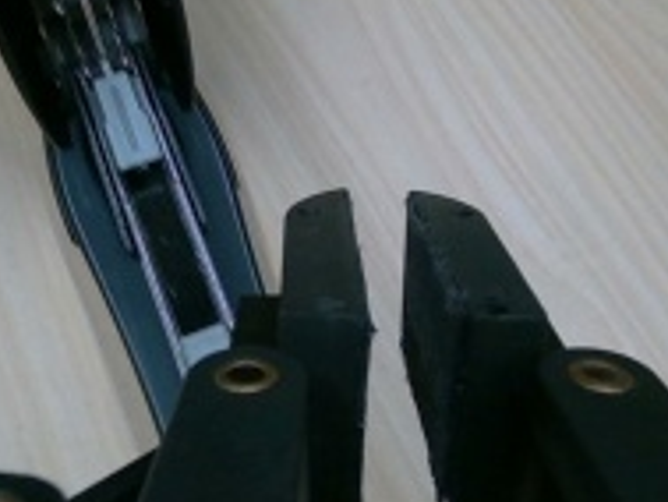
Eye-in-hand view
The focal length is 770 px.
Query: how far away is the staple channel located at (136, 139) from the camera in this shot
(Unit: centimetres)
Result: ~20 centimetres
Query: what is distance of the surface at (139, 196) to the camera
(Unit: centimetres)
Result: ~20 centimetres
Query: Determine whether the surface at (468, 344) is positioned at a distance of less than 10 centimetres from the camera. Return a boolean.
Result: True
Query: So how far away from us is the surface at (280, 401) in this picture (centimetres)?
Result: ~7 centimetres
